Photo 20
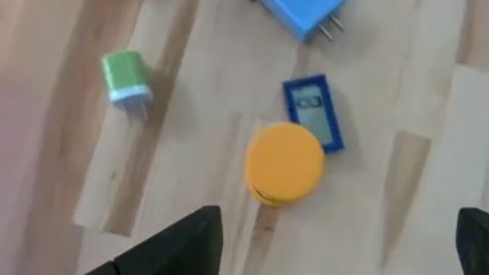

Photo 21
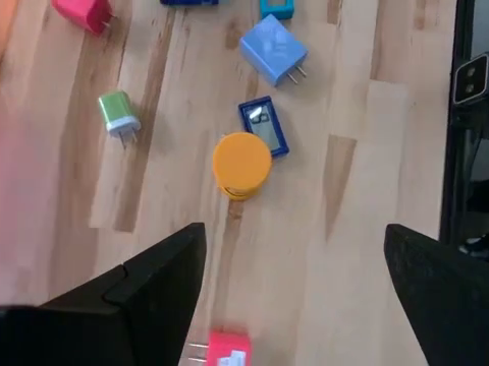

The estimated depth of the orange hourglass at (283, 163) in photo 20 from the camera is 0.24 m.
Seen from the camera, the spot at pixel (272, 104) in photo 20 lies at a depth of 0.35 m.
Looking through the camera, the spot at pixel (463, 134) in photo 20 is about 0.34 m away.
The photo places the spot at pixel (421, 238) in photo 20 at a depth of 0.33 m.
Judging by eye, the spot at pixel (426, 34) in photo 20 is 0.36 m from the camera.
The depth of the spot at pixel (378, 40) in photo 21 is 0.36 m.
